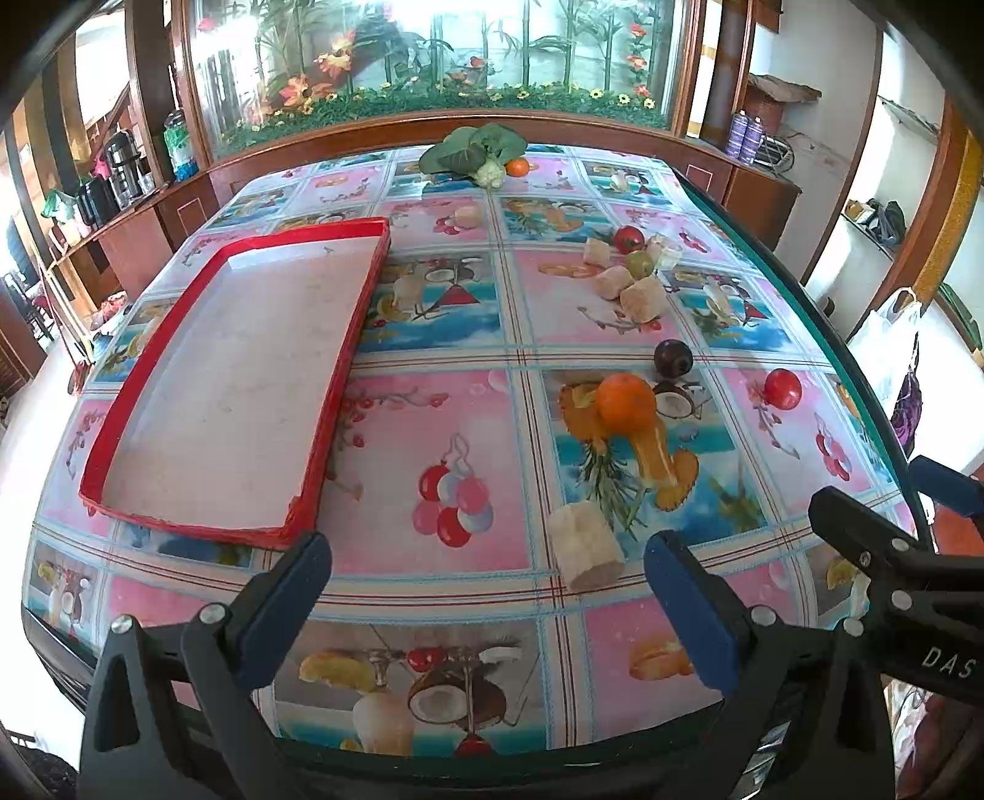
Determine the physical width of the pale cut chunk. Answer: 27 millimetres
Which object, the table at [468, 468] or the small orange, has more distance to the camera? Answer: The small orange is deeper.
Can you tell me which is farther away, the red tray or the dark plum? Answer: It's the dark plum.
